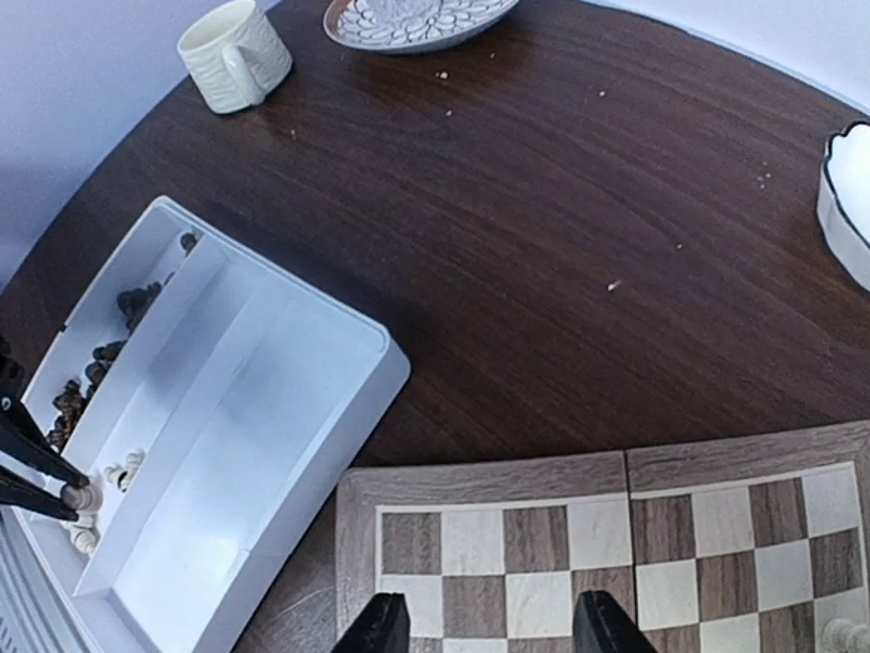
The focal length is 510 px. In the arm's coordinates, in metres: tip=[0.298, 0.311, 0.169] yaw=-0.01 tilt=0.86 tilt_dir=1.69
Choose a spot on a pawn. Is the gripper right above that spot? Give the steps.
Pawn: at (854, 643)
Where the gripper would land: (536, 590)
Offset right in the image ≈ 0.139 m
Offset up in the image ≈ -0.043 m
Image right, in the arm's axes = (cos(yaw), sin(yaw)) = (cos(-0.01), sin(-0.01)) = (1.000, -0.010)
Image up, in the arm's axes = (-sin(yaw), cos(yaw)) = (0.010, 1.000)
Move = offset right · image right + offset up · image up = 0.139 · (1.000, -0.010) + (-0.043) · (0.010, 1.000) = (0.139, -0.044) m
Goal = tip + move = (0.298, 0.311) + (0.139, -0.044) = (0.437, 0.267) m
Length of the move = √(0.139² + (-0.044)²) = 0.146 m
Lined up (within 0.02 m)? 0.146 ≥ 0.02, so no
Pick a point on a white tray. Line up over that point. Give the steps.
White tray: at (249, 385)
Where the gripper would land: (536, 590)
Offset right in the image ≈ -0.176 m
Offset up in the image ≈ 0.118 m
Image right, in the arm's axes = (cos(yaw), sin(yaw)) = (cos(-0.01), sin(-0.01)) = (1.000, -0.010)
Image up, in the arm's axes = (-sin(yaw), cos(yaw)) = (0.010, 1.000)
Move = offset right · image right + offset up · image up = -0.176 · (1.000, -0.010) + 0.118 · (0.010, 1.000) = (-0.175, 0.120) m
Goal = tip + move = (0.298, 0.311) + (-0.175, 0.120) = (0.123, 0.431) m
Length of the move = √((-0.175)² + 0.120²) = 0.212 m
Lined up already (within 0.02 m)? 0.212 ≥ 0.02, so no
